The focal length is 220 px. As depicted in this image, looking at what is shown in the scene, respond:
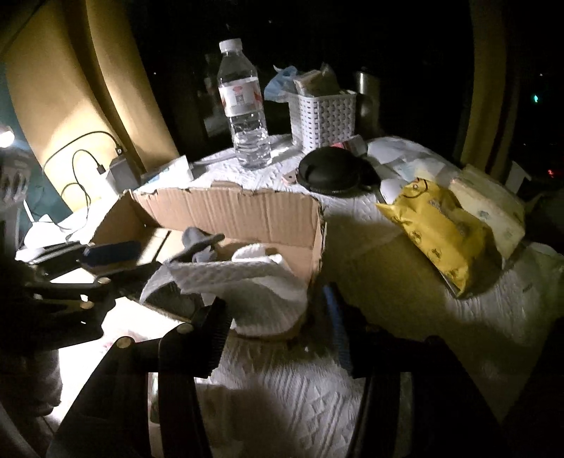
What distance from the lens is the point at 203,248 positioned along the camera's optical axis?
21.5cm

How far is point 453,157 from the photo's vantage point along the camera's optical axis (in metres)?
0.483

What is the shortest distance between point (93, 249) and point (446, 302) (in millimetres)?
334

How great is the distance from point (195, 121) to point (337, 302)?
44.7cm

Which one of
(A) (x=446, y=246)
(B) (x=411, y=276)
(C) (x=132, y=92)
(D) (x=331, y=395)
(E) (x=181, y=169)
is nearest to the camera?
(D) (x=331, y=395)

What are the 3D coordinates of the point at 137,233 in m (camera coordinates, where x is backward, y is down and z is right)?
(-0.268, 0.004, -0.207)

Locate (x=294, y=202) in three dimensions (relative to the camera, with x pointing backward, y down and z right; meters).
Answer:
(-0.198, -0.026, 0.014)

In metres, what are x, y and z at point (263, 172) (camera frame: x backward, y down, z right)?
(-0.350, -0.095, -0.026)

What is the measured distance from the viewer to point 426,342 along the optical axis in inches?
2.54

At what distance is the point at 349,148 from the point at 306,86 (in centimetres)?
12.2

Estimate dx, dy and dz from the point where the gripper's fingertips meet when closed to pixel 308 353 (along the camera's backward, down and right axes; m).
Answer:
(-0.033, 0.068, 0.024)

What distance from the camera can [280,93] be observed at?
38.3 centimetres

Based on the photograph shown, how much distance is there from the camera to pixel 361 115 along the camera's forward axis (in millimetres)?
355

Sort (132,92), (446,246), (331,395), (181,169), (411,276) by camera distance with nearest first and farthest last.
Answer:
(331,395), (446,246), (411,276), (132,92), (181,169)

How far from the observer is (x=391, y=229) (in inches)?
9.44

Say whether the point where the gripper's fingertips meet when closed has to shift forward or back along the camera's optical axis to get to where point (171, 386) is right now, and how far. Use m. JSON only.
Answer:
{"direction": "back", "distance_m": 0.082}

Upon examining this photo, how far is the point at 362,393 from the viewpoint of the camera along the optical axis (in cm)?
13.0

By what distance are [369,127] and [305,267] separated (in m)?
0.323

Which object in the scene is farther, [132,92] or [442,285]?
[132,92]

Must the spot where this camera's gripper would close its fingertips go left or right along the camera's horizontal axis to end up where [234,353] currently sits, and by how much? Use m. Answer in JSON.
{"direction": "left", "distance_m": 0.041}

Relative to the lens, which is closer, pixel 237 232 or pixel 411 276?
pixel 411 276

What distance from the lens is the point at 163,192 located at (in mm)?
229

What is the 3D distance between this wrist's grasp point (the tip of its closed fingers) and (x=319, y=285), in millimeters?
87

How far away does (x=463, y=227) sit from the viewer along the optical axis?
0.166m

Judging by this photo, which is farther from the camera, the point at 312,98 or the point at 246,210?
the point at 312,98

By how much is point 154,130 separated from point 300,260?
1.111 ft

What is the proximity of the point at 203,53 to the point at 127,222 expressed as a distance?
0.404 metres
